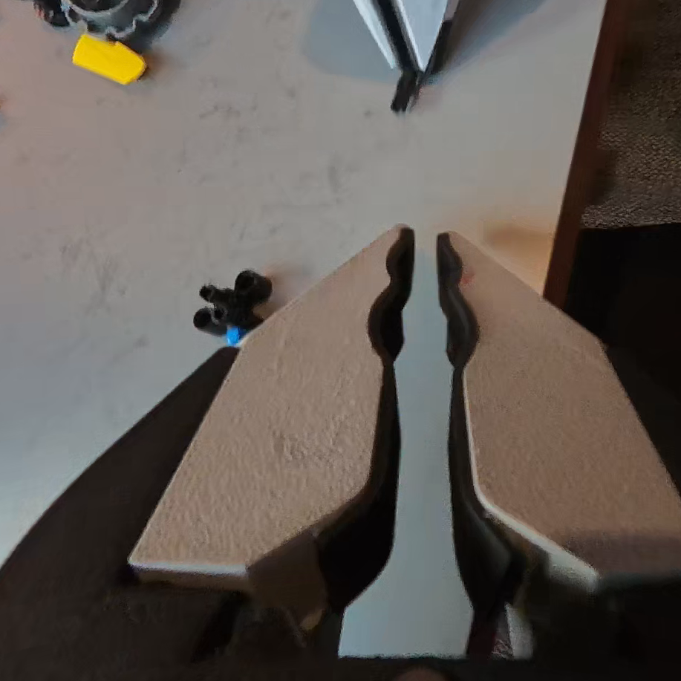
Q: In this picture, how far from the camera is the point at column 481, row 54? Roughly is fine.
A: 16 centimetres from the camera.
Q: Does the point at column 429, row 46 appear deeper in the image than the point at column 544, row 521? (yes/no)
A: Yes.
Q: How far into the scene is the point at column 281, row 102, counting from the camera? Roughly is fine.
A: Depth: 19 centimetres.
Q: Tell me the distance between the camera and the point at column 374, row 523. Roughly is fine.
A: It's about 7 centimetres away.
